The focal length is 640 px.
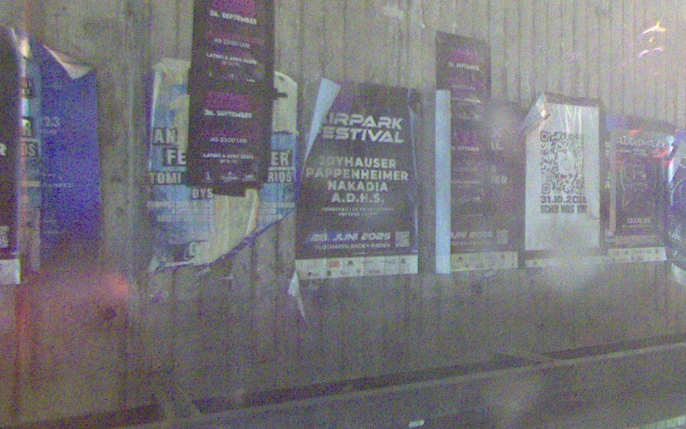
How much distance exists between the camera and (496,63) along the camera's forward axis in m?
3.18

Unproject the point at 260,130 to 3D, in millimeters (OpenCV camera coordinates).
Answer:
(-327, -333, 2678)

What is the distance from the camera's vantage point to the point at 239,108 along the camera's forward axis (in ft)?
8.67

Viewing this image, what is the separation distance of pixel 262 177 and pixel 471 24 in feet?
4.25

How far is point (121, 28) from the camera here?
2477 millimetres

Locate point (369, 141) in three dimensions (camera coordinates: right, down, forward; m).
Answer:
(0.12, -0.32, 2.89)

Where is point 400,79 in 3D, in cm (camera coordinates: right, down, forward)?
(28, -60, 295)

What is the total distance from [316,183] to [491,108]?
1.02 meters

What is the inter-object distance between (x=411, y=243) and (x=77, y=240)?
4.50ft

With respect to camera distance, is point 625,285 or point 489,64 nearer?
point 489,64

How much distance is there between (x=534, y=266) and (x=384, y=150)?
3.51 feet

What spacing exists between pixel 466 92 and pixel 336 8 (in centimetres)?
75

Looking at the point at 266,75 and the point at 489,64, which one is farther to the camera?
the point at 489,64

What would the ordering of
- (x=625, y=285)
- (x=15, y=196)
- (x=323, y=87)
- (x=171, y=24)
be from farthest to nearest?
(x=625, y=285)
(x=323, y=87)
(x=171, y=24)
(x=15, y=196)

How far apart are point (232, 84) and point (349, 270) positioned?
2.96 feet

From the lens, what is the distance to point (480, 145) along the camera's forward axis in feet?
10.1

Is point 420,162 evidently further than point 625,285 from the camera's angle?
No

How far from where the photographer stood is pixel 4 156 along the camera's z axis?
2336mm

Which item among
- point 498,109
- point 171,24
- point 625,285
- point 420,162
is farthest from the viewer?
point 625,285

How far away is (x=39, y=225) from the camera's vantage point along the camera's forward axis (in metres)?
2.42

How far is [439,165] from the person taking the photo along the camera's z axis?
2.98 meters

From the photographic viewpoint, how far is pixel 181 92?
2533mm

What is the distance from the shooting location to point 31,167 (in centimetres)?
242
